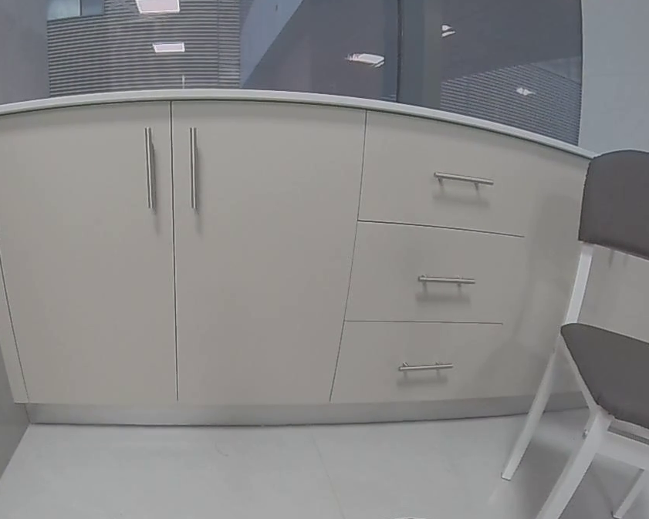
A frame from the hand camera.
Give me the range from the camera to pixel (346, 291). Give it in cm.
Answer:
90.3
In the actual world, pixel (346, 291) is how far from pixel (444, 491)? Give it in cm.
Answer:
52.6
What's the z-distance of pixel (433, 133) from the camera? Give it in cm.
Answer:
87.4
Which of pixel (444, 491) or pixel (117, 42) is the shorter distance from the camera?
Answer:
pixel (444, 491)
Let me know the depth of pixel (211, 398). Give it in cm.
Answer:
87.3
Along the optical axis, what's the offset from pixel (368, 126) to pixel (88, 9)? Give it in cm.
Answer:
18.4
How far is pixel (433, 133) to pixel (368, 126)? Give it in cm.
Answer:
14.6
